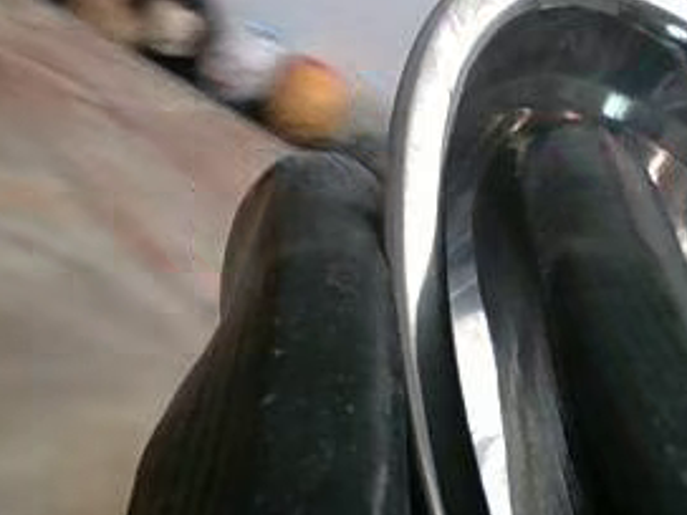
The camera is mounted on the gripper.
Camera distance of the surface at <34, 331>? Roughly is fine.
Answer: about 0.38 meters
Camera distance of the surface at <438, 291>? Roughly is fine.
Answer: about 0.08 meters
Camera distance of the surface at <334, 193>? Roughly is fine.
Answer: about 0.08 meters
